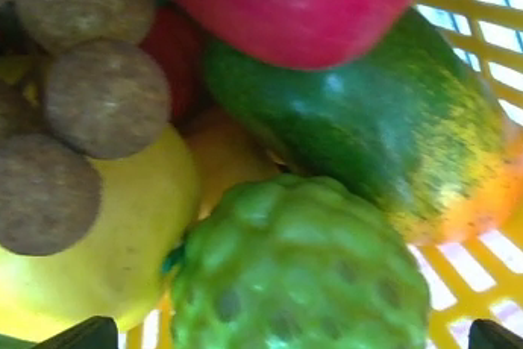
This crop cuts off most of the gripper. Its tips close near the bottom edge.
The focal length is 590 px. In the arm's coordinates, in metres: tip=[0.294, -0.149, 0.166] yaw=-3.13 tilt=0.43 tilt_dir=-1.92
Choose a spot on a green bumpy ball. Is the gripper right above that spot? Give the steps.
Green bumpy ball: pixel (300, 292)
Where the gripper would land: (290, 334)
Offset right in the image: about 0.003 m
Offset up in the image: about 0.011 m
Image right, in the arm's axes = (cos(yaw), sin(yaw)) = (cos(-3.13), sin(-3.13)) = (-1.000, -0.012)
Image up, in the arm's axes = (-sin(yaw), cos(yaw)) = (0.012, -1.000)
Move = offset right * image right + offset up * image up = 0.003 * (-1.000, -0.012) + 0.011 * (0.012, -1.000) = (-0.003, -0.011) m
Goal = tip + move = (0.294, -0.149) + (-0.003, -0.011) = (0.291, -0.160) m
Distance to move = sqrt((-0.003)^2 + (-0.011)^2) = 0.011 m
Lined up (within 0.02 m)? 0.011 < 0.02, so yes
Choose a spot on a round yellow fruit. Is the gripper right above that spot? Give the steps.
Round yellow fruit: pixel (25, 298)
Where the gripper would land: (290, 334)
Offset right in the image: about -0.065 m
Offset up in the image: about 0.010 m
Image right, in the arm's axes = (cos(yaw), sin(yaw)) = (cos(-3.13), sin(-3.13)) = (-1.000, -0.012)
Image up, in the arm's axes = (-sin(yaw), cos(yaw)) = (0.012, -1.000)
Move = offset right * image right + offset up * image up = -0.065 * (-1.000, -0.012) + 0.010 * (0.012, -1.000) = (0.065, -0.009) m
Goal = tip + move = (0.294, -0.149) + (0.065, -0.009) = (0.359, -0.158) m
Distance to move = sqrt(0.065^2 + (-0.009)^2) = 0.066 m
Lined up (within 0.02 m)? 0.066 >= 0.02, so no
